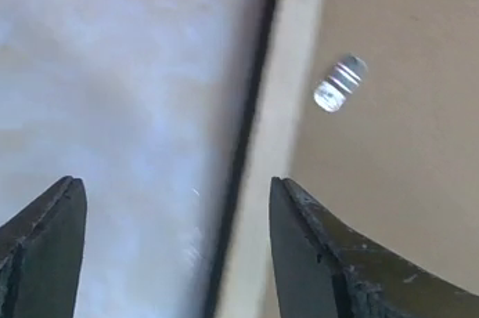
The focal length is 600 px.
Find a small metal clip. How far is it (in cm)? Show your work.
Pixel: (348, 73)
Opposite edges: (320, 107), (359, 60)
Apparent span = sqrt((359 - 320)^2 + (107 - 60)^2) = 61 px
Physical span: about 2.3 cm
Depth = focal length * physical span / apparent span = 600 * 2.3 / 61 = 22.6 cm
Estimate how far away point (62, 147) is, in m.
0.213
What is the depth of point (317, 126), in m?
0.222
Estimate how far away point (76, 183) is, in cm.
14.1
